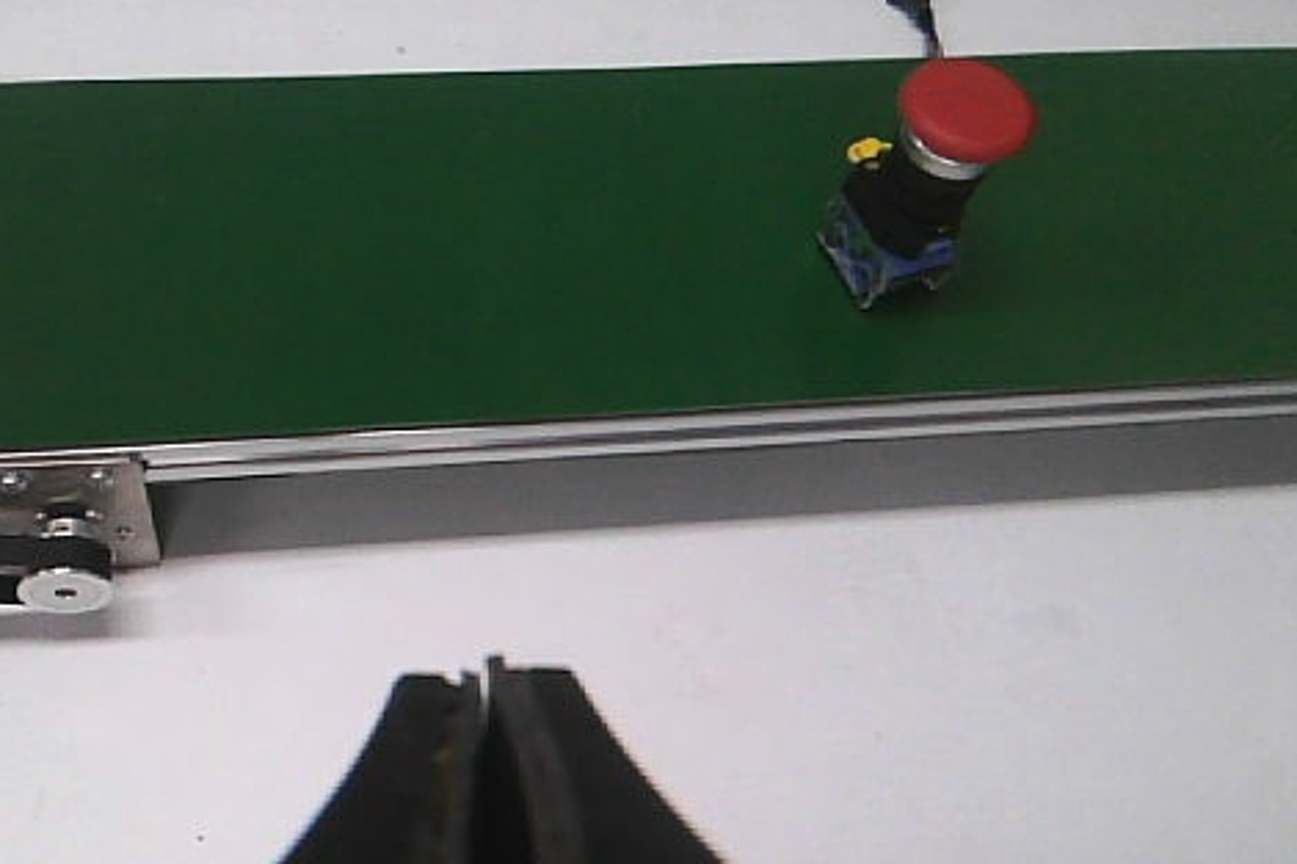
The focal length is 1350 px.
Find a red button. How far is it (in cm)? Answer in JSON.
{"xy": [967, 111], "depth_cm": 38.6}
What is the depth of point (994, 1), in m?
0.619
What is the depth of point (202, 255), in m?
0.428
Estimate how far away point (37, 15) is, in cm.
57.4
